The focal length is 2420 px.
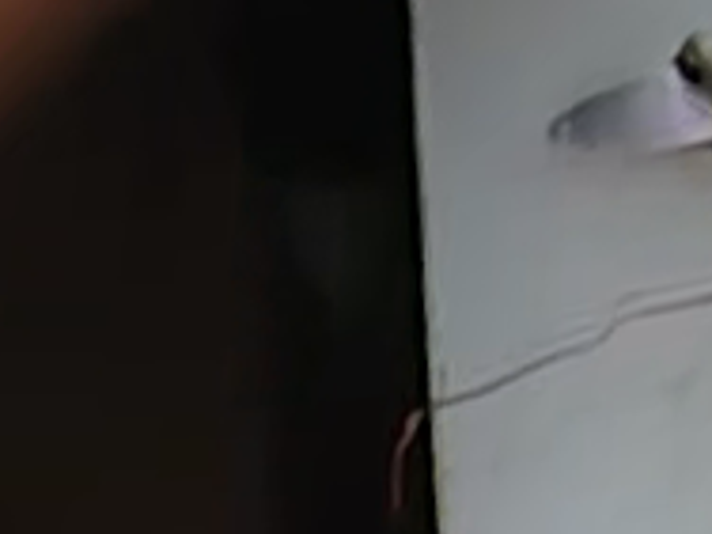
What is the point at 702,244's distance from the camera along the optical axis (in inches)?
16.70

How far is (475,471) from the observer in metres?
0.411

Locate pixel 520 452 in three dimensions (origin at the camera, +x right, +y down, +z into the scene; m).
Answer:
(0.028, 0.031, 0.411)

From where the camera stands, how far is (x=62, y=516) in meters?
0.546

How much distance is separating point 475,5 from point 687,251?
11.7 cm

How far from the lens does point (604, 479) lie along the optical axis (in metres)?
0.403

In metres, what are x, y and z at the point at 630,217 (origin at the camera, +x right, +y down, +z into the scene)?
(0.049, -0.009, 0.434)

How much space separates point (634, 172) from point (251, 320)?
116 millimetres

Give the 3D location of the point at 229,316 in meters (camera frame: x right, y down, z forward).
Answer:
(-0.028, 0.011, 0.531)

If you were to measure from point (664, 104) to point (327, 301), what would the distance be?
0.099m

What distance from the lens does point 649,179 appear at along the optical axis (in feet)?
1.450

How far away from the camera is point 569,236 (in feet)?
1.427

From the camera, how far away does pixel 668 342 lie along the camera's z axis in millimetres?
415

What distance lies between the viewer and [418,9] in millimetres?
521

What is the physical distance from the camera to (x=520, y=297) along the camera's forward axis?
429 millimetres
